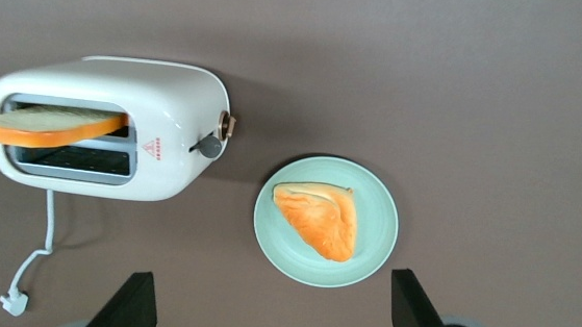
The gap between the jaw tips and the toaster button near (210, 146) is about 11.3in.
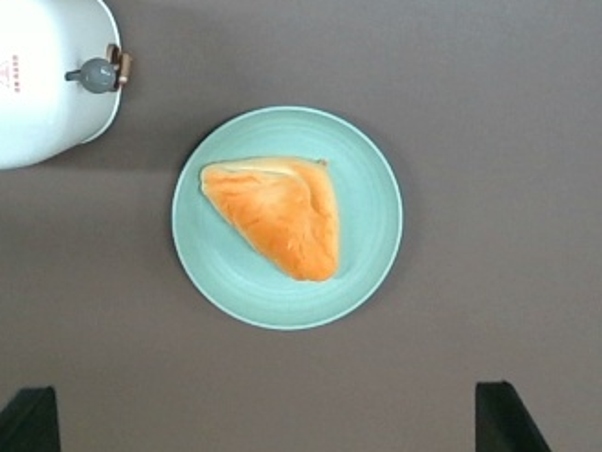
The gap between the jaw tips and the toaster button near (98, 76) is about 14.5in.
